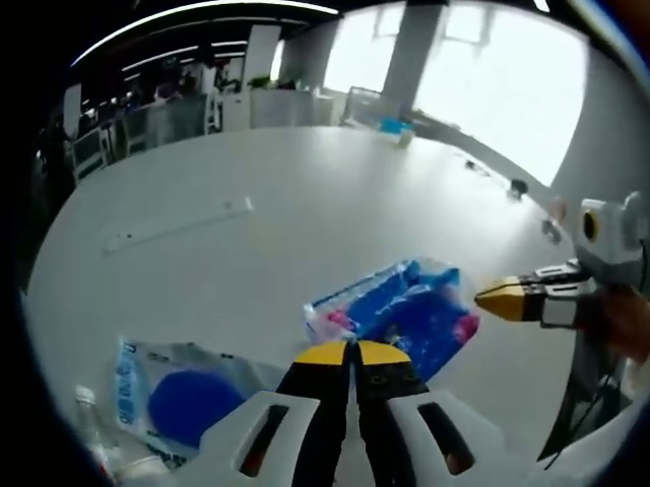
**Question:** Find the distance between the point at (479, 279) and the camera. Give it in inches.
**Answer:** 12.4 inches

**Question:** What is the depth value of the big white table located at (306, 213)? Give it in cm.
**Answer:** 34.8 centimeters

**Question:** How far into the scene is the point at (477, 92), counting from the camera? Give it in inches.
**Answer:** 54.9 inches

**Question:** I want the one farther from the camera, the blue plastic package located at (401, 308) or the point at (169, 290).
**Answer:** The point at (169, 290)

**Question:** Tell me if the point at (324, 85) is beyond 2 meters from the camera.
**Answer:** Yep

